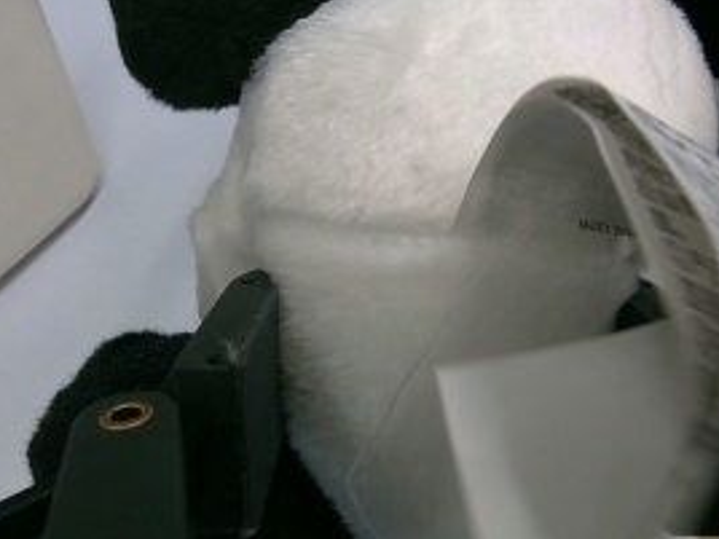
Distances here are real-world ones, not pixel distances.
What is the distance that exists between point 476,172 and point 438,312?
0.024 meters

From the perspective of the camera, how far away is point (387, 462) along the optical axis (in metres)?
0.109

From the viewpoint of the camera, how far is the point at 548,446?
0.084 meters

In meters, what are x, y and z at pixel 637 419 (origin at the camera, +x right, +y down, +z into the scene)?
(0.038, 0.021, 0.078)

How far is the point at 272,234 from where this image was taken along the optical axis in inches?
4.55

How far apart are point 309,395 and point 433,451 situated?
0.084 feet

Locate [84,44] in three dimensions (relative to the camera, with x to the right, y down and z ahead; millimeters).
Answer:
(-192, -158, 414)

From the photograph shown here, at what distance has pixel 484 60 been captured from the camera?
11.0 cm

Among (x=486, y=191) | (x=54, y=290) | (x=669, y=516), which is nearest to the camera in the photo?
(x=669, y=516)

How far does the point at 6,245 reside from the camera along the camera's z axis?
28.2 centimetres

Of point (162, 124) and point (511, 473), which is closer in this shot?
point (511, 473)

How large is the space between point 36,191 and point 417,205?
0.812ft

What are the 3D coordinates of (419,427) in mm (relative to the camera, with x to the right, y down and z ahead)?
(11, 28, 103)

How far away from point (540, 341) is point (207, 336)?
0.052 meters

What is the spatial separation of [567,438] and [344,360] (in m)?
0.041

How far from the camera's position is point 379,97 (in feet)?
0.362

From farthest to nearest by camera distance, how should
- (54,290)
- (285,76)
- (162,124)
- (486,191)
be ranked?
(162,124)
(54,290)
(285,76)
(486,191)

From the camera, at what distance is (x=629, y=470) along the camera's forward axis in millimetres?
78

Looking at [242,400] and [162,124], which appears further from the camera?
[162,124]

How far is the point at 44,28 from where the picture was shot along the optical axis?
25.8 cm

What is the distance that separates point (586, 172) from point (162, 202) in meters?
0.280

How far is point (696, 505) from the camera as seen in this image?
7.3 centimetres

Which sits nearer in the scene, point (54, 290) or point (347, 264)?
point (347, 264)
